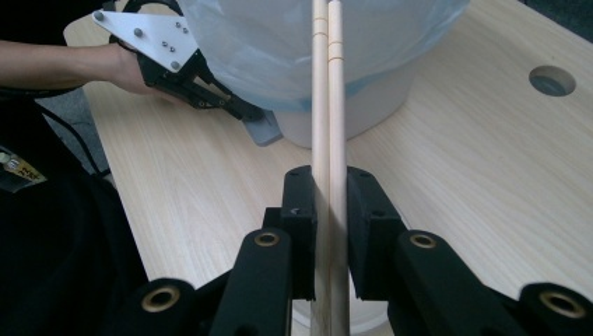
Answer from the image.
Comparing how far the surface at <332, 105> and the surface at <515, 90> are from the camera, the farther is the surface at <515, 90>.
Comparing how far the chopsticks at <329, 105> and the surface at <24, 157> are from the camera, the farther is the surface at <24, 157>.
Comparing how far the surface at <172, 255> and the surface at <83, 181> are from the camera, the farther is the surface at <83, 181>.
As far as I can tell, the surface at <561, 281> is 0.27 m from the camera.
In camera coordinates, the surface at <232, 216> has a depth of 0.33 m.
